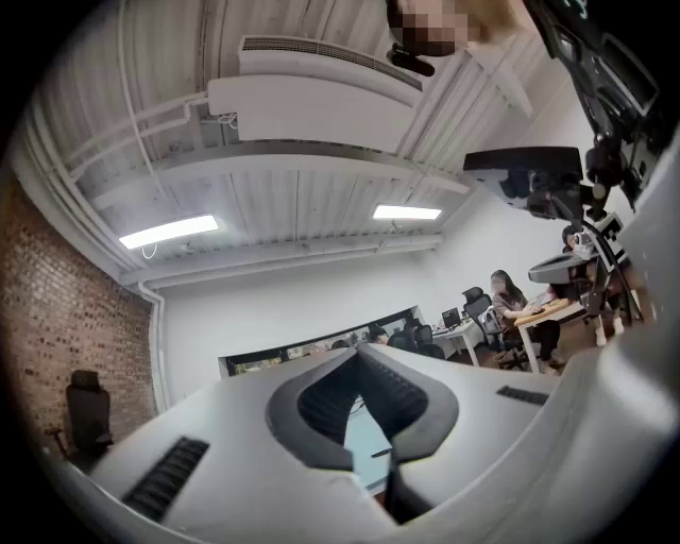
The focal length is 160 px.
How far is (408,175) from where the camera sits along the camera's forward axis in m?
1.591

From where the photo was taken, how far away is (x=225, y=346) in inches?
69.16

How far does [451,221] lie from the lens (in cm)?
267.2

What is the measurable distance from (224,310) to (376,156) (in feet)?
9.064

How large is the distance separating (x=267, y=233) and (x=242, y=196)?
2.285 feet

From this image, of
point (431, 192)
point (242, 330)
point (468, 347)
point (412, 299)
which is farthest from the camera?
point (412, 299)

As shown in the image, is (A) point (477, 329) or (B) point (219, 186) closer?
(B) point (219, 186)

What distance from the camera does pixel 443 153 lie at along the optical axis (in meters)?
1.659

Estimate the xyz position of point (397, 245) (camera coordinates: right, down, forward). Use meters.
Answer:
(0.883, -0.395, 2.623)

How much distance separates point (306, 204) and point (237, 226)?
952 mm

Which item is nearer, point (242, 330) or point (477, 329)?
point (242, 330)

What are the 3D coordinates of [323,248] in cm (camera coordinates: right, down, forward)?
(-28.6, -27.5, 204.5)

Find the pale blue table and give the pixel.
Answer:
(359,430)

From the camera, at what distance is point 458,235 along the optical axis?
8.446 feet

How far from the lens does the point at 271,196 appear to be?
5.364 ft

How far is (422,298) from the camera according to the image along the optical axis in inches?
118.52

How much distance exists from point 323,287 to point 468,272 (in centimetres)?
255.0

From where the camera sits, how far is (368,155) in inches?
54.74

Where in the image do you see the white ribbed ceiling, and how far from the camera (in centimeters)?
[319, 202], 195.0 centimeters
